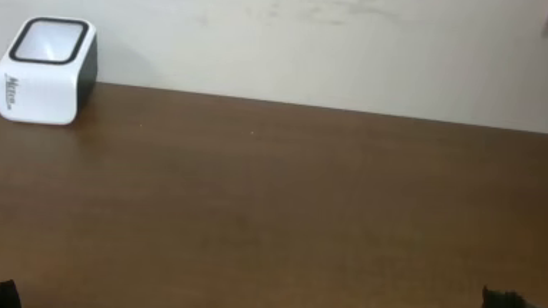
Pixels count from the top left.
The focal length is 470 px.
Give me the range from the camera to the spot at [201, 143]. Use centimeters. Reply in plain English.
The spot at [201, 143] lies at roughly 51.2 centimeters from the camera.
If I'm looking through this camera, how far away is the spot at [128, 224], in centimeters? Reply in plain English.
Relative to the camera, the spot at [128, 224] sits at a depth of 37.9 centimeters.
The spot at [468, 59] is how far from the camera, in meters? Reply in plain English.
Measured from the camera, the spot at [468, 59] is 0.605 meters away.
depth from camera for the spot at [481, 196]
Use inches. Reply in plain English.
The spot at [481, 196] sits 19.3 inches from the camera.
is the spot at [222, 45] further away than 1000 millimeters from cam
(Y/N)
N
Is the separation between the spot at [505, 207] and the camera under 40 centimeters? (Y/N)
N
